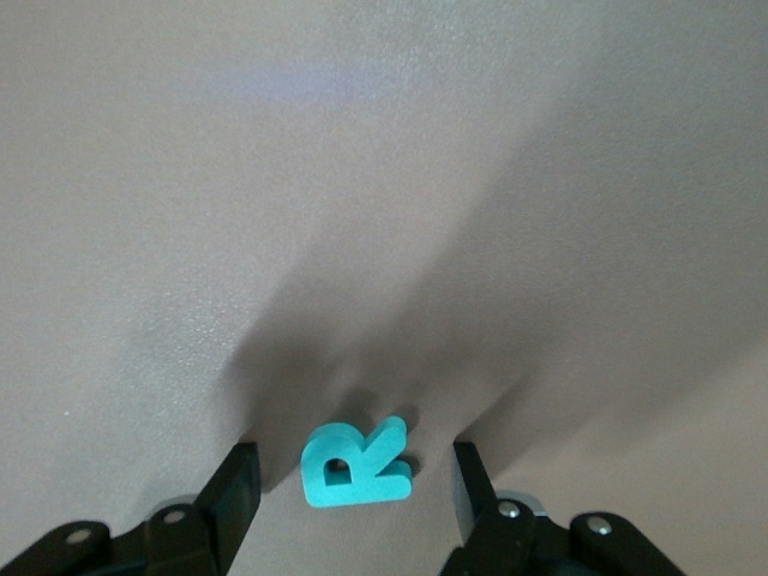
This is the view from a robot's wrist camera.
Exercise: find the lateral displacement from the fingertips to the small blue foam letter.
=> 7 mm right
